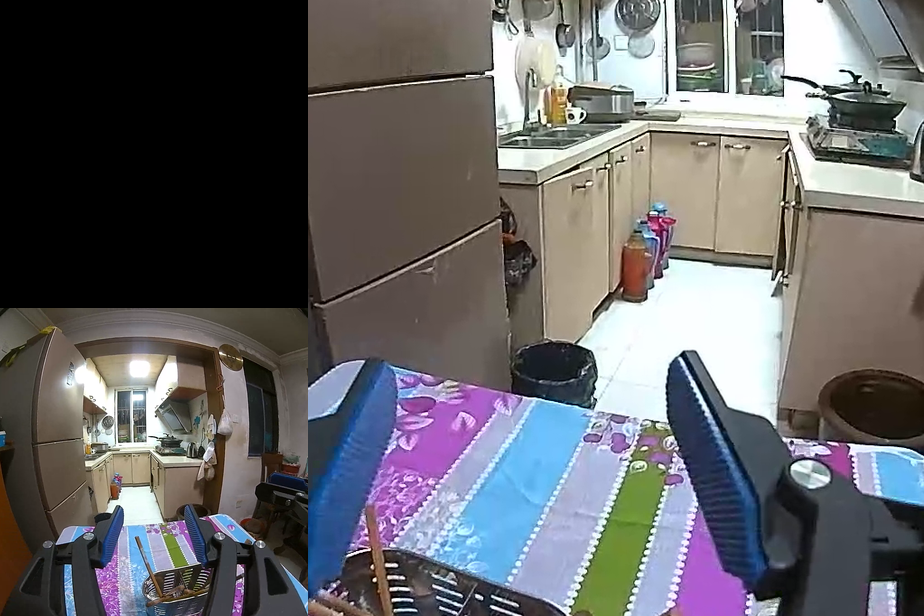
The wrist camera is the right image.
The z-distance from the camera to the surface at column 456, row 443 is 59.1 cm.
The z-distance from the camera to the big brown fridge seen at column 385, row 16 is 80.5 cm.
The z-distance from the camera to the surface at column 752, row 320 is 255.0 cm.
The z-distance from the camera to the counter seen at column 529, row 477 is 54.9 cm.
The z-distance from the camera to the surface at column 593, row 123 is 280.8 cm.
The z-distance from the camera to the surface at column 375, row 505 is 48.9 cm.
